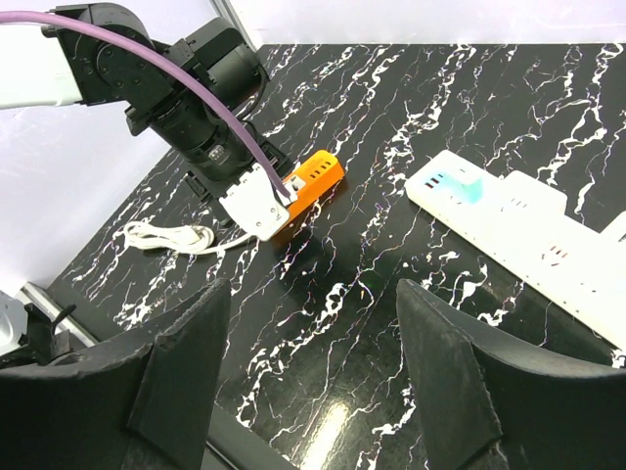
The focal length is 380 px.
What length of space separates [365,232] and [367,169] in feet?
0.38

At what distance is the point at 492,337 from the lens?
0.289 feet

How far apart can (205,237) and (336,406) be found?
0.33 metres

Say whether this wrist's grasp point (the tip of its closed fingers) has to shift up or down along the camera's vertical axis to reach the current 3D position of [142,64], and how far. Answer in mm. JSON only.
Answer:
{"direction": "up", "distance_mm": 161}

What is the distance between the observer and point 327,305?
1.586 ft

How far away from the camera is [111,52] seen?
29.2 cm

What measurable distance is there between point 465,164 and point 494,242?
0.10 metres

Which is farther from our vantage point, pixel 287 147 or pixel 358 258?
pixel 287 147

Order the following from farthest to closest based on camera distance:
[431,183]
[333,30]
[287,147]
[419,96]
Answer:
1. [333,30]
2. [287,147]
3. [419,96]
4. [431,183]

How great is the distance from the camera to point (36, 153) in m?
0.70

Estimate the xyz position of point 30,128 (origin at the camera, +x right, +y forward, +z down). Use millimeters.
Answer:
(-512, 678, -198)

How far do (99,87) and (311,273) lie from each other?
32.1 cm

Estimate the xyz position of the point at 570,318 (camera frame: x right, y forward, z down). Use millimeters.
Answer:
(253, 378, 79)

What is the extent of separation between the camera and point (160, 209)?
2.367 ft

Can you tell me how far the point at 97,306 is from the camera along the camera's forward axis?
25.08 inches

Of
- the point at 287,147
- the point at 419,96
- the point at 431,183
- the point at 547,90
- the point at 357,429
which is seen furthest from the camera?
the point at 287,147

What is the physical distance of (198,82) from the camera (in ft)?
1.04

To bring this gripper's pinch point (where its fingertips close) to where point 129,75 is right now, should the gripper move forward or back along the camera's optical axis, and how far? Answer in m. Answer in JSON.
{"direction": "forward", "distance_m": 0.158}

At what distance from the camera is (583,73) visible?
544mm

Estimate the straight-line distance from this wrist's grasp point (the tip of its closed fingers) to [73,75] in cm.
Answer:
27.6

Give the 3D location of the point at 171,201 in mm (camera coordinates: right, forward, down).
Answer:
(-275, 724, -72)

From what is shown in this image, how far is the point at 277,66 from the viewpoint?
0.86 m

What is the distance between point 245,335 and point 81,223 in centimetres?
51.7

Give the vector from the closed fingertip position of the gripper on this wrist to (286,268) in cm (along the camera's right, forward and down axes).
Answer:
(-4.1, 39.0, 2.2)

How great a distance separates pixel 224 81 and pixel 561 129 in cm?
43.9

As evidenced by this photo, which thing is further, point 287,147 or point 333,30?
point 333,30
